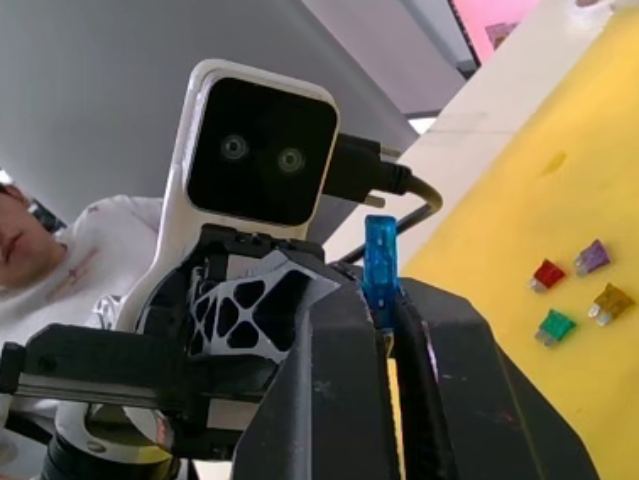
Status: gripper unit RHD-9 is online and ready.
Q: does the camera sit more than 40 centimetres from the spot at (251, 158)
A: Nope
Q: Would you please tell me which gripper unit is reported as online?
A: Unit RHD-9
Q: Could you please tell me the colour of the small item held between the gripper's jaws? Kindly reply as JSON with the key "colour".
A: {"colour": "blue"}
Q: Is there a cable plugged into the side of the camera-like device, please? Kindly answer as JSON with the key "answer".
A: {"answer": "yes"}
Q: how far away is the person at (0, 283) from the camera in this shot
[centimetres]
A: The distance between the camera and the person at (0, 283) comes out to 98.5 centimetres.
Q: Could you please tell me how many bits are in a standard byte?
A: Eight bits
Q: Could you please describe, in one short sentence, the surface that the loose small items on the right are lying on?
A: They are lying on a flat yellow surface.
